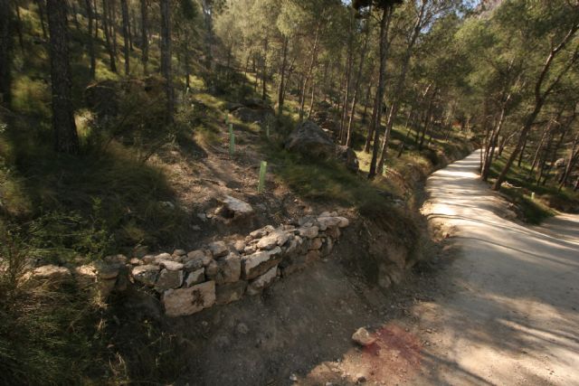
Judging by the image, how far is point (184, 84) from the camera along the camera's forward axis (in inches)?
806

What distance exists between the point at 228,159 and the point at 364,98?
114 ft

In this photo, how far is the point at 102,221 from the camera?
385 cm

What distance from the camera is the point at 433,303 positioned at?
5758mm

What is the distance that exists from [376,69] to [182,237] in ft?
97.4

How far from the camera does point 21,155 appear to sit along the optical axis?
4715 mm

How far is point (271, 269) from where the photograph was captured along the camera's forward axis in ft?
15.2

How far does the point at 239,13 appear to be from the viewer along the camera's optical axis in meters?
35.2

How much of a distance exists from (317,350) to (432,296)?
131 inches

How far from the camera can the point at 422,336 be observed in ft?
15.6

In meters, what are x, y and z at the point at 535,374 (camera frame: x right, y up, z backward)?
(3.63, -2.69, -4.00)

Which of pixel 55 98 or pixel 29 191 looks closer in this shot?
pixel 29 191

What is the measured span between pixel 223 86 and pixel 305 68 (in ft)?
25.2

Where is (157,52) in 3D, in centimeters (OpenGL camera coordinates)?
(-1527, 1627, -3142)

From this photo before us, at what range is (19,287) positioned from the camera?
2.47 m

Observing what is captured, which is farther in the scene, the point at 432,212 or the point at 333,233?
the point at 432,212

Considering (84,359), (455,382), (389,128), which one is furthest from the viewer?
(389,128)

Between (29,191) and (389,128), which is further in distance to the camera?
(389,128)

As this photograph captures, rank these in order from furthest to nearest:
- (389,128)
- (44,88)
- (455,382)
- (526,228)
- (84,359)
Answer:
(389,128)
(526,228)
(44,88)
(455,382)
(84,359)

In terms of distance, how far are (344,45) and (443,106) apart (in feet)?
99.1

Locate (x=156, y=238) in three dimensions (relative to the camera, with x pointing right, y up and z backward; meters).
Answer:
(-2.14, -0.72, -4.34)

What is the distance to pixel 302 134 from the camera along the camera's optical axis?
1152 cm

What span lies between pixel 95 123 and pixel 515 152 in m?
22.4
